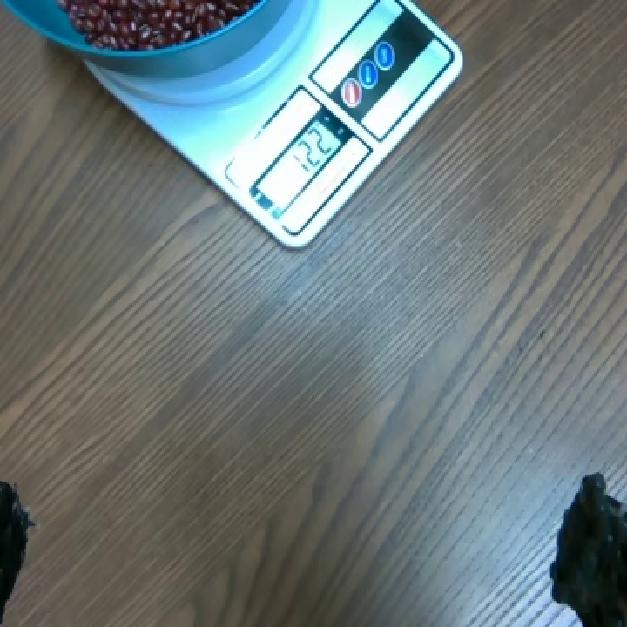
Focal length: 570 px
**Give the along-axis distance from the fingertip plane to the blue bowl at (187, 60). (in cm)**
21.6 centimeters

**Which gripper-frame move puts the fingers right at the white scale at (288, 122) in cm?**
0.7 centimeters left, then 2.9 centimeters up, then 26.4 centimeters forward

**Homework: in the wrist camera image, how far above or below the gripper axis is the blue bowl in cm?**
6.3 centimeters up

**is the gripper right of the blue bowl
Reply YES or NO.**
YES

